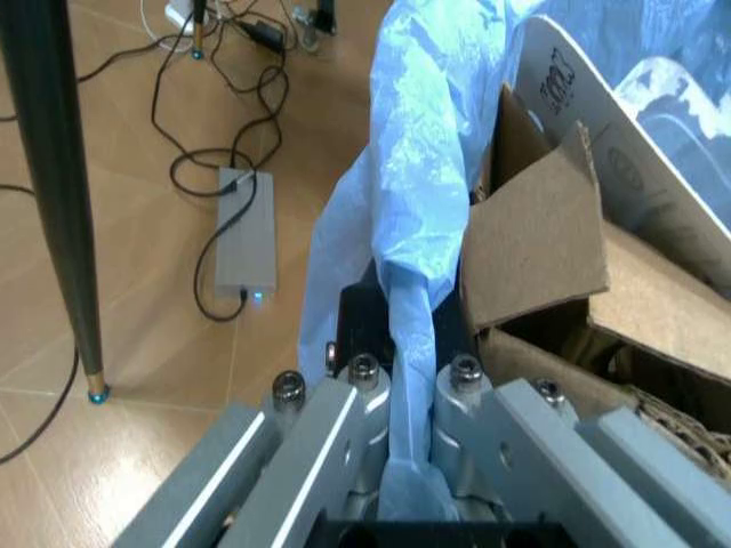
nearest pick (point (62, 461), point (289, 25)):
Point (62, 461).
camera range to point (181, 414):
733 millimetres.
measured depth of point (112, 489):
657 millimetres.
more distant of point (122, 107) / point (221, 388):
Point (122, 107).
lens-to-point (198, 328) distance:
803 millimetres.
